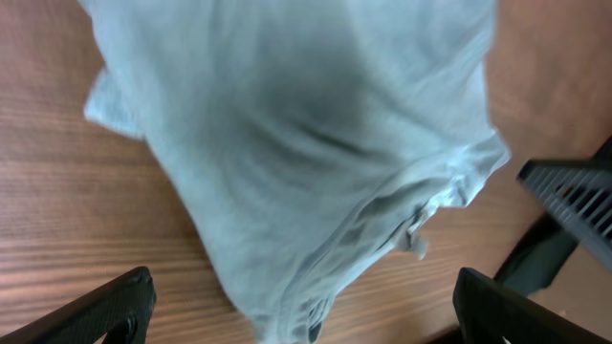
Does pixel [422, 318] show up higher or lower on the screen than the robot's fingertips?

lower

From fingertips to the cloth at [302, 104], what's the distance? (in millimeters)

90 mm

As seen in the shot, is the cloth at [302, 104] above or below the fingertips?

above

